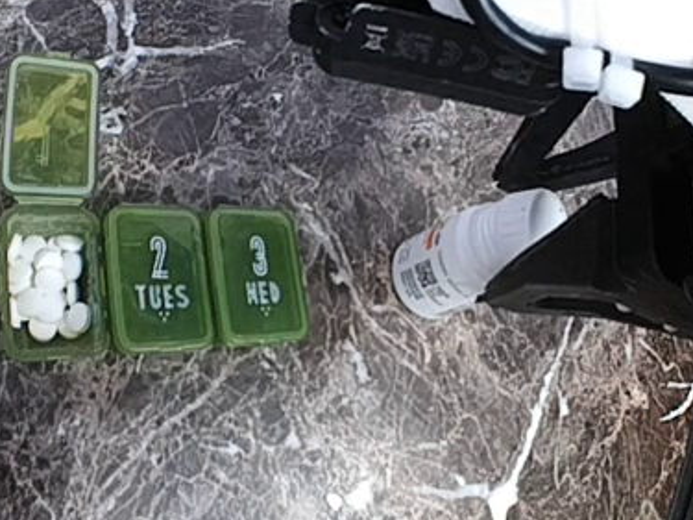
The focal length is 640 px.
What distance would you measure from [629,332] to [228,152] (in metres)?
0.226

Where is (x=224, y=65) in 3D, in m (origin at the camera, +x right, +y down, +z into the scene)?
(-0.046, -0.072, 0.227)

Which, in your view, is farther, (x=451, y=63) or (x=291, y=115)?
(x=291, y=115)

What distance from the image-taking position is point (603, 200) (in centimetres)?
13.5

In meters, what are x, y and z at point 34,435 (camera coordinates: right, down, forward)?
(-0.087, 0.048, 0.158)

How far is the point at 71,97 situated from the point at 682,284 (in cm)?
16.4

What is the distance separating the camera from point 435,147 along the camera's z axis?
27.4 centimetres

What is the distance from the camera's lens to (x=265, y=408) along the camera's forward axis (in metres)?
0.197

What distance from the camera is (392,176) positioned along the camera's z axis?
10.05 inches

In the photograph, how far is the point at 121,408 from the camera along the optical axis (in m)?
0.173

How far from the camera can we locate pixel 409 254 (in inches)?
9.12

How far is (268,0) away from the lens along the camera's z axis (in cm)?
24.7

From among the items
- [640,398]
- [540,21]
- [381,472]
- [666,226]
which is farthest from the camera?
[640,398]

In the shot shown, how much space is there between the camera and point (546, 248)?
0.157 metres

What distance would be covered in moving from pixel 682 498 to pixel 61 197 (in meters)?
0.330

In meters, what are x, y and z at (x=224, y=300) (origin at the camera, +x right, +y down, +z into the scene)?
(-0.034, 0.011, 0.174)

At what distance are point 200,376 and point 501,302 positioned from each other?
95mm

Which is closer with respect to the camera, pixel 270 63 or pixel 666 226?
pixel 666 226

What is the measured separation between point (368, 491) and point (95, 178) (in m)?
0.133

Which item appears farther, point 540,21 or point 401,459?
point 401,459

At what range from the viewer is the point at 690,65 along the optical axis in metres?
0.099

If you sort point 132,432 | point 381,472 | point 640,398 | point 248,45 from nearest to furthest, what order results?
point 132,432
point 381,472
point 248,45
point 640,398
